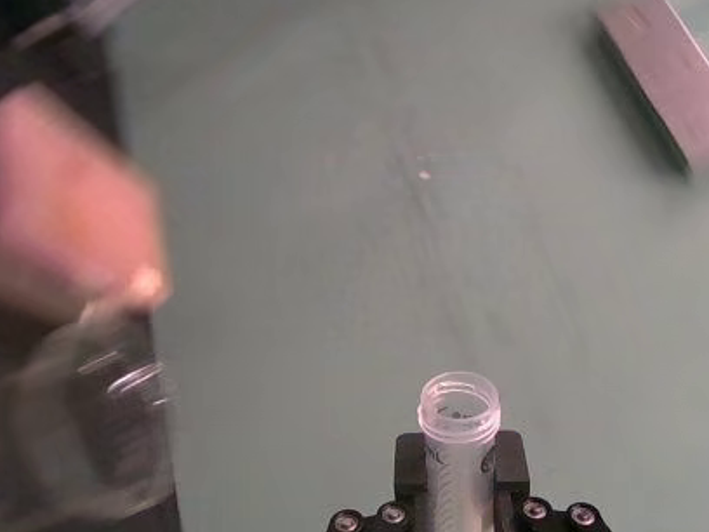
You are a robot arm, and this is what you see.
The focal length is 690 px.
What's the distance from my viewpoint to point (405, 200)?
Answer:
About 861 mm.
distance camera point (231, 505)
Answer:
About 818 mm.
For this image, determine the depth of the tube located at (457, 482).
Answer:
About 149 mm.
